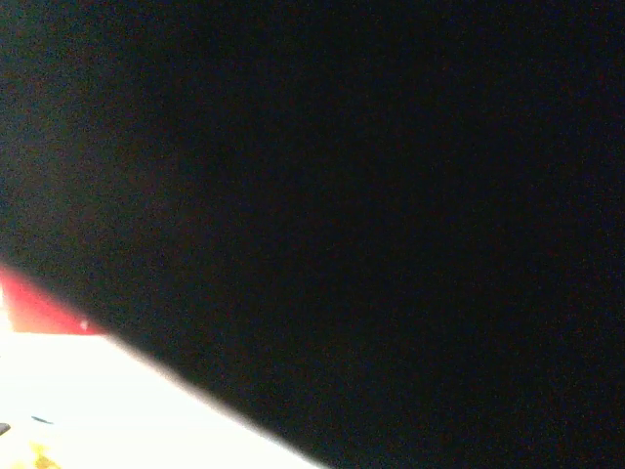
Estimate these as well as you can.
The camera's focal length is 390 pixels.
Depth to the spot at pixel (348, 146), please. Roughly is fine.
4 cm
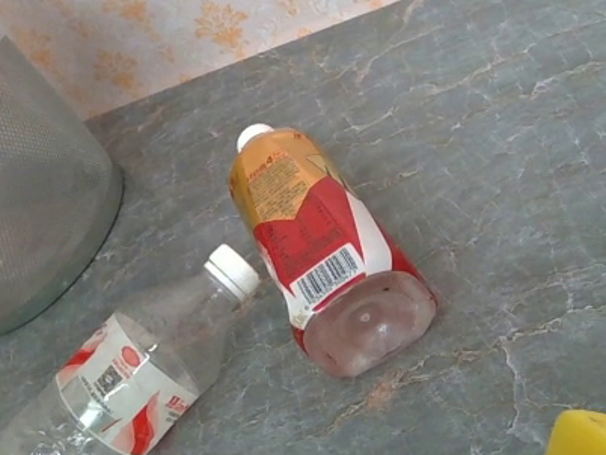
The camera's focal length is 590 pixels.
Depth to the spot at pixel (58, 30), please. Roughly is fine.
58 cm
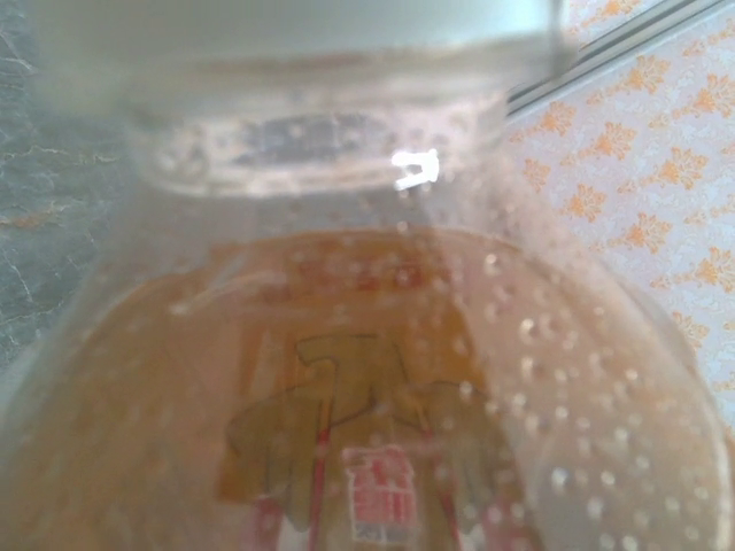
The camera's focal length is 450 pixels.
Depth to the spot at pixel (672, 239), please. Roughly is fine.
59 cm
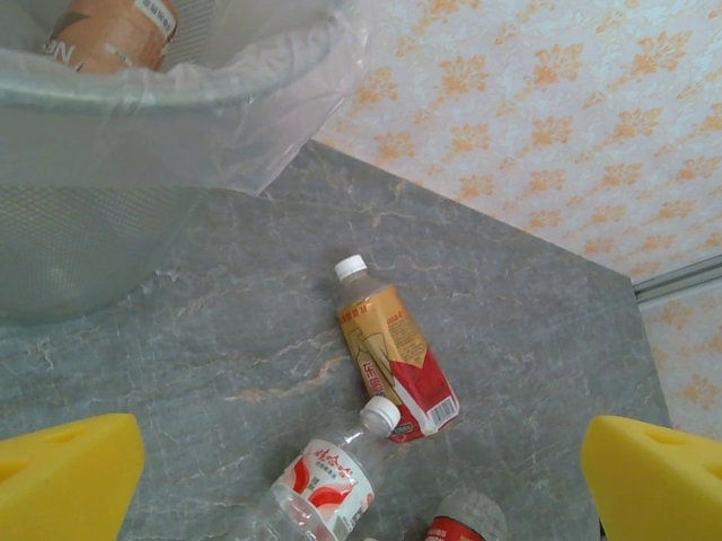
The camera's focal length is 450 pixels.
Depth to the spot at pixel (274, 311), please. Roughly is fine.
42 cm
